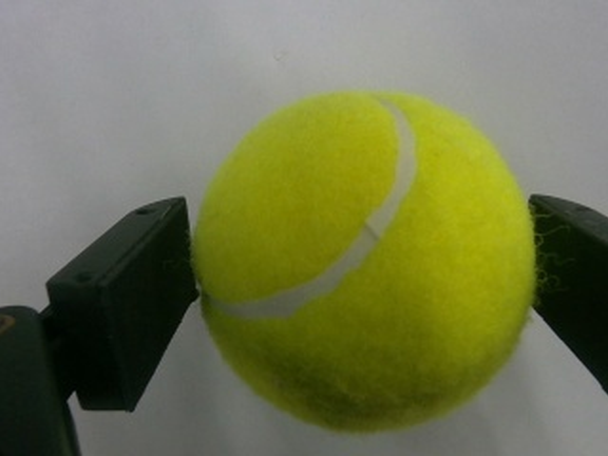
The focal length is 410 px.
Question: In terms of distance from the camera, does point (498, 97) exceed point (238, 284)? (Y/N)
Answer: Y

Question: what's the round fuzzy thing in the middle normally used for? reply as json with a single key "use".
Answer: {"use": "playing tennis"}

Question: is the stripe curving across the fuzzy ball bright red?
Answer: no, it's whitish grey

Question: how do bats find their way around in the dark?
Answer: many bats make high-pitched calls and listen for the echoes.

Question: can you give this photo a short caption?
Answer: tennis ball between two dark gripper jaws

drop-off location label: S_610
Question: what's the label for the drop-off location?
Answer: S_610

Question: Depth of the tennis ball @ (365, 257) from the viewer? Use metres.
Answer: 0.063 meters

